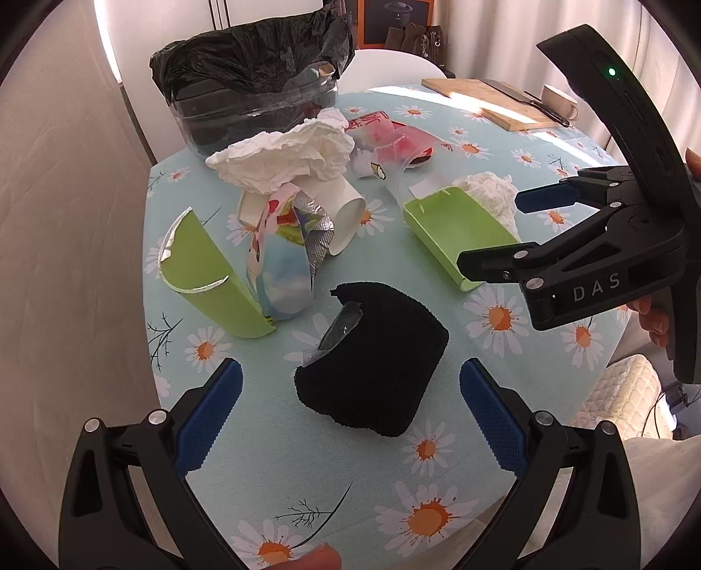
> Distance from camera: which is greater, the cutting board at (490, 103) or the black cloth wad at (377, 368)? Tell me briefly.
the cutting board
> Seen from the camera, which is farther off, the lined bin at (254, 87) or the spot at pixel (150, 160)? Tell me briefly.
Probably the spot at pixel (150, 160).
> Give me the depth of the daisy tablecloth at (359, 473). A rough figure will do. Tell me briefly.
Depth: 14 centimeters.
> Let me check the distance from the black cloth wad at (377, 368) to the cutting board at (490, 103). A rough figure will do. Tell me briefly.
Approximately 58 centimeters.
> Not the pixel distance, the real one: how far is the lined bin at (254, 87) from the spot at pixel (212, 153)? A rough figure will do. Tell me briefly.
roughly 12 centimeters
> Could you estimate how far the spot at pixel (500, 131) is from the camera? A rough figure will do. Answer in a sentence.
The depth is 37 centimeters.
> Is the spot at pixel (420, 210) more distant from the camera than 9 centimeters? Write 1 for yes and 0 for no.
1
